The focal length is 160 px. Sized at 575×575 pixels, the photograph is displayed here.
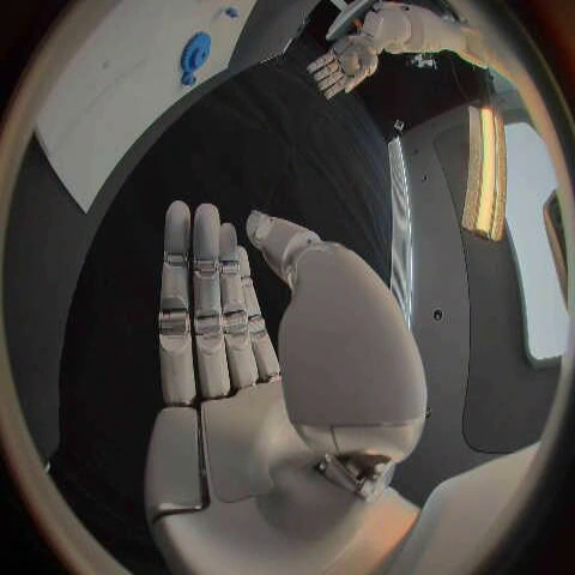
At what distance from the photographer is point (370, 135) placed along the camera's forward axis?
1.50m

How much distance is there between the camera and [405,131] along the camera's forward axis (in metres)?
1.59

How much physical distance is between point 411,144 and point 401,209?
900 millimetres

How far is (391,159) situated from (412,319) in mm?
1902

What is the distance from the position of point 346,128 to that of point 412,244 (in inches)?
46.79

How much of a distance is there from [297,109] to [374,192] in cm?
99.3

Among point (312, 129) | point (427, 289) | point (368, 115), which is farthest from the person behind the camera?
point (368, 115)

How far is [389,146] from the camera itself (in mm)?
1880

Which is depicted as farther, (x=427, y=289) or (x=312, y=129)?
(x=427, y=289)

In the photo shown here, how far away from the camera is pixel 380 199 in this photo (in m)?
1.45

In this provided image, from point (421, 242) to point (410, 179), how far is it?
76.9cm

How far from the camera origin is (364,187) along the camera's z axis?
1.26 m

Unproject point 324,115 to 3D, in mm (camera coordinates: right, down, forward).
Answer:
(319, -1093, 1002)

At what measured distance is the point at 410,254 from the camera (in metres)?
1.44

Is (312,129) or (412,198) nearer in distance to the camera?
(312,129)

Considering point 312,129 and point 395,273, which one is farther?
point 395,273

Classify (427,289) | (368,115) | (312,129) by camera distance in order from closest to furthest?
(312,129) < (427,289) < (368,115)

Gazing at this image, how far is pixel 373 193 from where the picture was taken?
1355mm

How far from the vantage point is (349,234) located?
1073mm

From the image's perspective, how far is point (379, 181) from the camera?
58.24 inches

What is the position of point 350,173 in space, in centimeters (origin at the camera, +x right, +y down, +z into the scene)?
(54.3, -73.9, 114.1)

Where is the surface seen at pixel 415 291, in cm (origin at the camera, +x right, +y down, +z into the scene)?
(131.7, 5.1, 131.3)

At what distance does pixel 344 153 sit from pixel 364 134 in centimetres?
71.1
